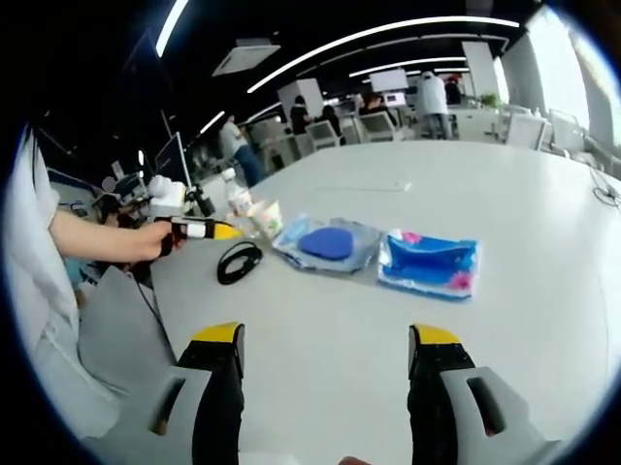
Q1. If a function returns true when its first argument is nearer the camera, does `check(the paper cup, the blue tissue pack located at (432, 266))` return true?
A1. no

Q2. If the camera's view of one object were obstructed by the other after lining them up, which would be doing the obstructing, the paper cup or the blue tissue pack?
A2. the blue tissue pack

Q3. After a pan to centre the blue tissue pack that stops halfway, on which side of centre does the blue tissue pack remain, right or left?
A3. right

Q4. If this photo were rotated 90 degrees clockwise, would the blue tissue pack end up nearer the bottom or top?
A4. bottom

